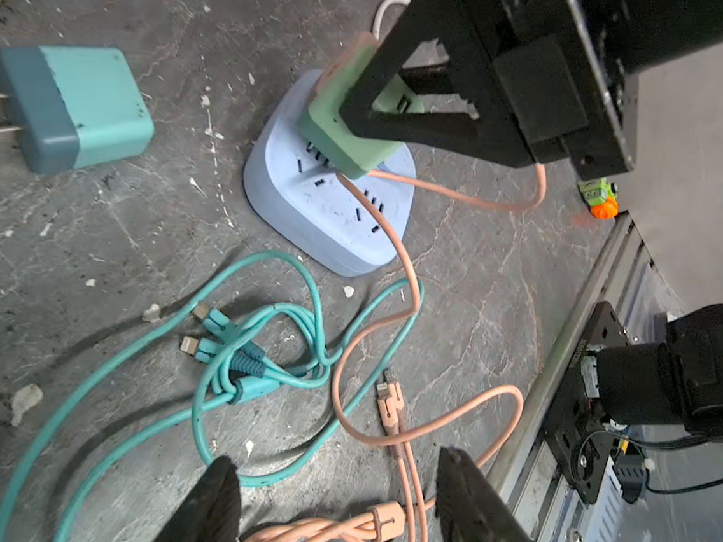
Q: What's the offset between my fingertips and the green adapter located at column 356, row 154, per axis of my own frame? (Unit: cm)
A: 0.8 cm right, 3.4 cm up and 12.9 cm forward, relative to the hand.
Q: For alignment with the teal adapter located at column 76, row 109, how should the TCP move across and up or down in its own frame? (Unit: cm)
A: To line the gripper up with the teal adapter located at column 76, row 109 in its own frame, it should move 10.3 cm left and 5.6 cm up.
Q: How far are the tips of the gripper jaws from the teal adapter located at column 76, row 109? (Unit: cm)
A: The teal adapter located at column 76, row 109 is 15.9 cm away.
